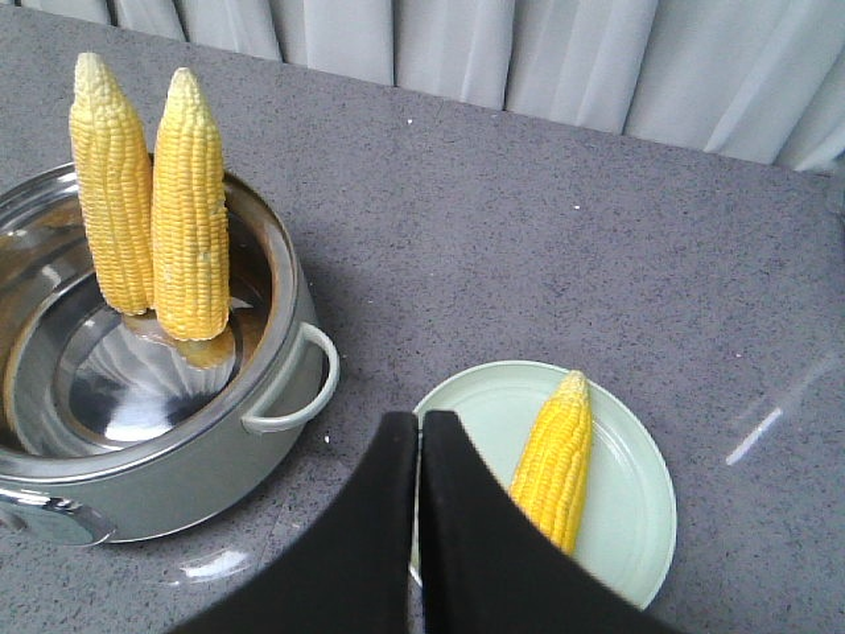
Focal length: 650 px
In a per-half count of items, which half's total, left or right, does the green plate near [629, 522] add to?
right
Facing the same way as the lens, would the pot near [83, 429] be off to your right or left?
left
Would swinging the camera left bring the green plate near [629, 522] closer to the middle of the image?
no
